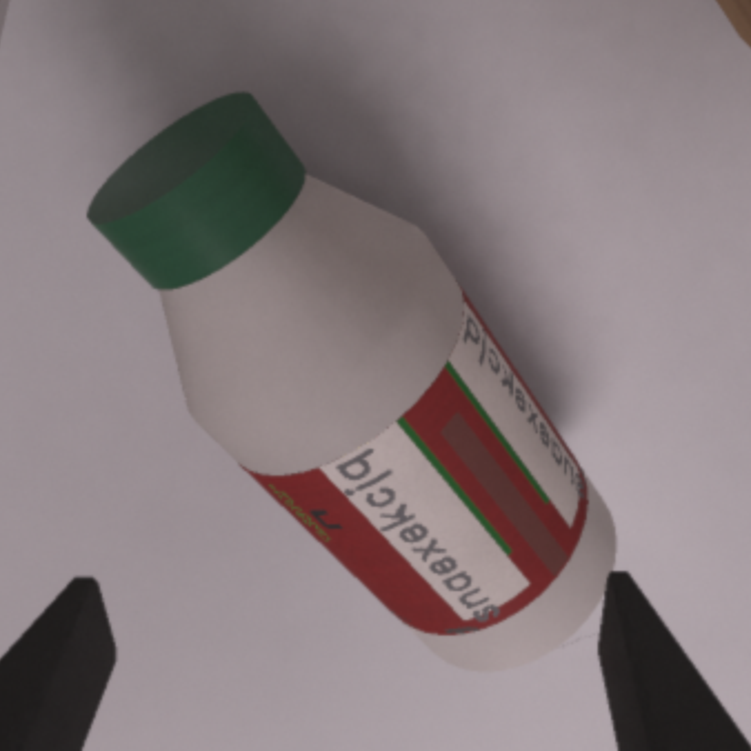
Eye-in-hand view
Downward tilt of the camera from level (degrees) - 51 deg
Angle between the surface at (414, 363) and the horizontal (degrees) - 43 deg
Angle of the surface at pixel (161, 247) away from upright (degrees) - 75 deg
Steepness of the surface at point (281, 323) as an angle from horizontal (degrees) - 31 deg
